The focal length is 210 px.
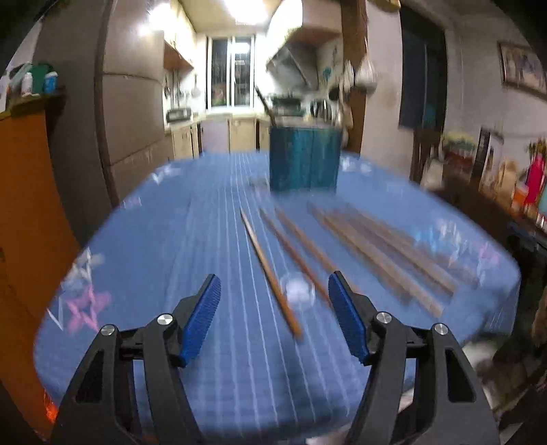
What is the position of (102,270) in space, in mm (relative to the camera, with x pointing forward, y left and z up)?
(213, 238, -61)

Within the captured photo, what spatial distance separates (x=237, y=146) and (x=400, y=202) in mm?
2755

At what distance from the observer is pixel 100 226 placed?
634 mm

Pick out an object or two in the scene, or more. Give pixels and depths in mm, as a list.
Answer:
- teal holder [304,157]: 359 mm

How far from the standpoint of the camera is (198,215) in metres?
0.347

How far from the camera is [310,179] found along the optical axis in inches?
15.14

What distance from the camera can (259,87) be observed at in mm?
2826

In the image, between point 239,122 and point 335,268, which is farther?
point 239,122

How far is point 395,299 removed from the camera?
0.195 m

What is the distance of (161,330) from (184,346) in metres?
0.010

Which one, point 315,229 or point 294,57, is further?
point 294,57

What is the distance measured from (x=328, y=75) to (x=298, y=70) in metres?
0.368

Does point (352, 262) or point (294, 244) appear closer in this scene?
point (352, 262)

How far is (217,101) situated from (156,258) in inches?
134.77

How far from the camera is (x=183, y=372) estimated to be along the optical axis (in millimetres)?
128

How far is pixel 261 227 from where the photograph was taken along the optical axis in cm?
31.6

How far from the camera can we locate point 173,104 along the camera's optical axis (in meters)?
2.559

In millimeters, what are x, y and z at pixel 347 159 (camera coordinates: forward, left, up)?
(742, -280, 257)
